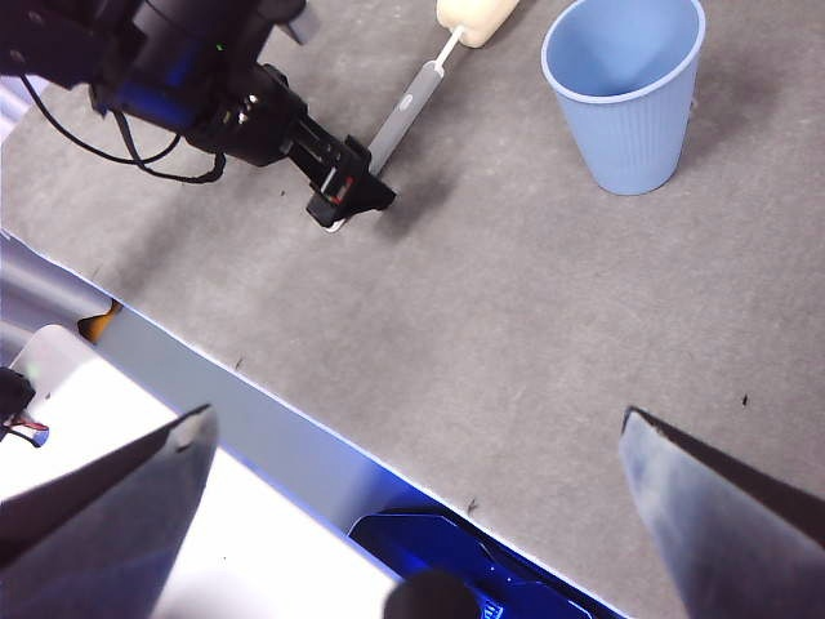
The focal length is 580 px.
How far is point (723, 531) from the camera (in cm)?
9.7
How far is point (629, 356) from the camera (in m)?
0.34
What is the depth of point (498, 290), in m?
0.39
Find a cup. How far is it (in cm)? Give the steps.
Location: (625, 98)
Edges: (557, 98), (692, 98)
Apparent size = 692 - 557 = 135 px
Real size ~ 7.3 cm
Distance from the camera = focal length * real size / apparent size = 580 * 7.3 / 135 = 31.4 cm
